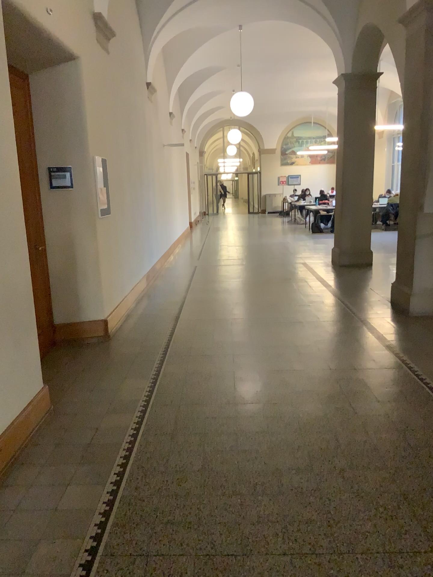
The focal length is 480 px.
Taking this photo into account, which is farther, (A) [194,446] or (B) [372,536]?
(A) [194,446]

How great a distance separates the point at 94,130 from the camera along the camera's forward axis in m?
4.77

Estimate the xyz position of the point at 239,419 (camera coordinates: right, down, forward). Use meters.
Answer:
(0.15, 0.90, 3.15)

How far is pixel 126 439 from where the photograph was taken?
294cm

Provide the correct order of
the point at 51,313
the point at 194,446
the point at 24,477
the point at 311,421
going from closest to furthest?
the point at 24,477
the point at 194,446
the point at 311,421
the point at 51,313

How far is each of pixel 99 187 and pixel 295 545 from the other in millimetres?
3707

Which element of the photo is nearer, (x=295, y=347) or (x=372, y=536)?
(x=372, y=536)

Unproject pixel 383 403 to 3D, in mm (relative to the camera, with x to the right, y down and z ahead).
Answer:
(1156, 836, 3305)

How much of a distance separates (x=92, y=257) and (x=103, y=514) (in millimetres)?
2901

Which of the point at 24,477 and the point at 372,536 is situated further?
the point at 24,477

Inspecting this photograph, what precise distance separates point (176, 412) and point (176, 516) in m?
1.04

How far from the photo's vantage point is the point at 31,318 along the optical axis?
9.91ft

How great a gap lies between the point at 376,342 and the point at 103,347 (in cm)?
258

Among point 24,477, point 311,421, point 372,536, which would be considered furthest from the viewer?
point 311,421

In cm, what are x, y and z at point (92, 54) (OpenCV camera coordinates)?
(-122, -226, 475)

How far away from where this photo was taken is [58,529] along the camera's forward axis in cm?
218

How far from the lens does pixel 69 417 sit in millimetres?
3223

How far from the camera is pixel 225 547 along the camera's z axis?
2.06m

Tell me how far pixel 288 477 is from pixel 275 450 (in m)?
0.26

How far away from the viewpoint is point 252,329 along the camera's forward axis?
196 inches

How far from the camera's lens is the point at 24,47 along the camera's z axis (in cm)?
360

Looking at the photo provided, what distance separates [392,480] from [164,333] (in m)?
2.88

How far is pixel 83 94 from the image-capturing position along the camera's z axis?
4.44 meters
